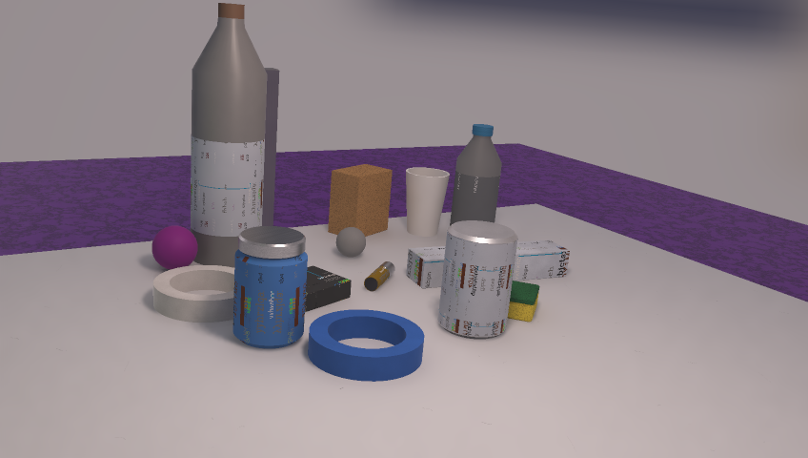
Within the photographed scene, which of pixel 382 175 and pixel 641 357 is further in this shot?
pixel 382 175

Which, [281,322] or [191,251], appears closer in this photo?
[281,322]

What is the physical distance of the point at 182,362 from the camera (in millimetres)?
710

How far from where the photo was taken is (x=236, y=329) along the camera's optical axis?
0.754 m

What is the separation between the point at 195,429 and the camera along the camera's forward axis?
1.983 feet

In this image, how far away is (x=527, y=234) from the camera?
1221 mm

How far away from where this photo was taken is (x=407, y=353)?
71.5 cm

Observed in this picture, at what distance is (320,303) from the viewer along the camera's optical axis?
0.861 meters

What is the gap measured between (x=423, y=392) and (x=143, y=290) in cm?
35.9

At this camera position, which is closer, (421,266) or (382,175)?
(421,266)

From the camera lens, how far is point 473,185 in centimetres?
111.8

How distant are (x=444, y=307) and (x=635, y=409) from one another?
0.221m

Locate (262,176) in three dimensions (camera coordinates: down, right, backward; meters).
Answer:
(-0.064, -0.175, -0.967)

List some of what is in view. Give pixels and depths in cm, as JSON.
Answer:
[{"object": "ball", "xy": [351, 241], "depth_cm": 101.6}, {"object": "box", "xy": [359, 198], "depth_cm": 110.0}]

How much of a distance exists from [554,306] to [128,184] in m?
4.089

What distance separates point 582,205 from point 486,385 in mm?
4488

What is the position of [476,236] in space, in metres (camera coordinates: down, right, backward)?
(0.007, 0.074, -0.790)

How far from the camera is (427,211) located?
114.6 centimetres
